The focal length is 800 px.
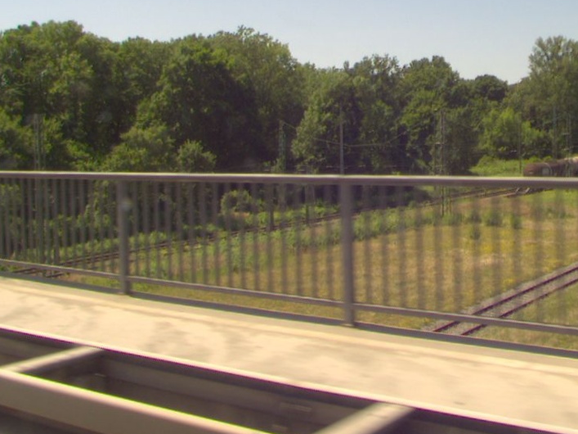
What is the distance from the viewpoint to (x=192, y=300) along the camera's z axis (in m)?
47.9

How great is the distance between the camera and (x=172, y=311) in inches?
1772

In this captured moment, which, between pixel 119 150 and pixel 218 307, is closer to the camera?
pixel 218 307

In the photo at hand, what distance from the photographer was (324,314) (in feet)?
140

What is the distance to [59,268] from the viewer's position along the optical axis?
7671mm

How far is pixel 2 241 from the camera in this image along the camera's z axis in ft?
27.3

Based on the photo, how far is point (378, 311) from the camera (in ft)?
141

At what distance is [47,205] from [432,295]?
40353 millimetres

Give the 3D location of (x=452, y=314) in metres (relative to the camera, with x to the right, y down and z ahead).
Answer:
(8.87, 5.05, 42.86)

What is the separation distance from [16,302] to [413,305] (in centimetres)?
3858

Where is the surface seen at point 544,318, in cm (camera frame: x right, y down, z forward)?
(1290, 490, 3984)

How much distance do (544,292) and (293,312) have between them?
15894 millimetres

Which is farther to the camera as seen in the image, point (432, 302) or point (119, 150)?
point (119, 150)

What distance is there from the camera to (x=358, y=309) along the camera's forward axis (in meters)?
43.2

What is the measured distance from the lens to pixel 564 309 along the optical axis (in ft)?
137

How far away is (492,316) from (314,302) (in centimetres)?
1007

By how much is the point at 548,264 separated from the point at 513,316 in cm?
1577

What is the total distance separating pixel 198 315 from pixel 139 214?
36697 mm

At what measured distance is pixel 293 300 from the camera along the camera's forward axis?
1843 inches

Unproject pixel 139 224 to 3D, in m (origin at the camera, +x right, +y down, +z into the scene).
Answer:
(-1.24, 0.05, 6.97)
